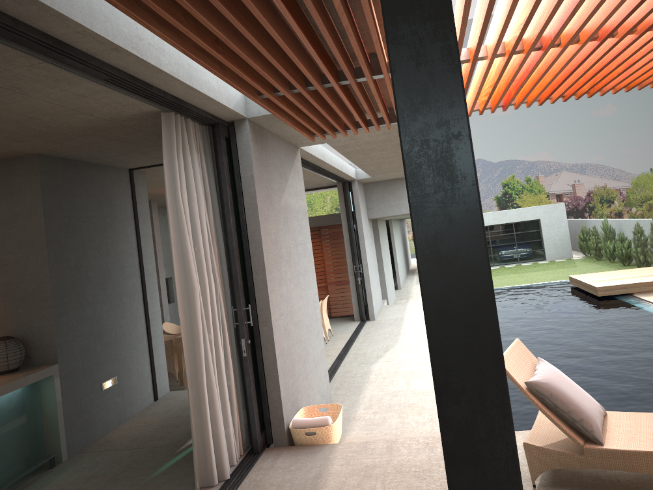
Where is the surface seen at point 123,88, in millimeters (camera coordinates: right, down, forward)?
(-1317, -1016, 3660)

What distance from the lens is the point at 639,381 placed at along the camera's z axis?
6.71m

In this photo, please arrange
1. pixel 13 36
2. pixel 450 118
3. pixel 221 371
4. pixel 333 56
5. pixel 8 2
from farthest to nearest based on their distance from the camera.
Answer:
pixel 221 371, pixel 333 56, pixel 13 36, pixel 8 2, pixel 450 118

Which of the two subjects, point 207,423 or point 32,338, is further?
point 32,338

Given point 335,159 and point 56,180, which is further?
point 335,159

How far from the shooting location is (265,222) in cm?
542

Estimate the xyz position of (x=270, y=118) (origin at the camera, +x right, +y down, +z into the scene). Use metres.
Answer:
(-0.53, -1.19, 5.33)

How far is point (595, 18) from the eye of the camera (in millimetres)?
3149

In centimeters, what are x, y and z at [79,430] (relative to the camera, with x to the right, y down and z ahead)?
(-244, 183, 586)

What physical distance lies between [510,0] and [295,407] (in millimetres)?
4243

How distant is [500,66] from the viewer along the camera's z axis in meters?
3.84

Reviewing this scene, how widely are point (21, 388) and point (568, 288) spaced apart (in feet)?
41.3

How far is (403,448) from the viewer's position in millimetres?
4877

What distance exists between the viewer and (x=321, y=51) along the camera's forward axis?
3.15 m

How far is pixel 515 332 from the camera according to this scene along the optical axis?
10.1m

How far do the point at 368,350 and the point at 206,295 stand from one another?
233 inches

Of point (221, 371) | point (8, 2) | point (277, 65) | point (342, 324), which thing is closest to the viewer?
point (8, 2)

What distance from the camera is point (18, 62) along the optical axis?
3072 mm

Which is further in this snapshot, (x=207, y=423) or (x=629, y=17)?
(x=207, y=423)

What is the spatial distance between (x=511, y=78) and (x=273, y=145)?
2718 mm

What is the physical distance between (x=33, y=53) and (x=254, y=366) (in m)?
3.29

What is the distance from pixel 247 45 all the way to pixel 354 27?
56cm

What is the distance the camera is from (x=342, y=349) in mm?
10442
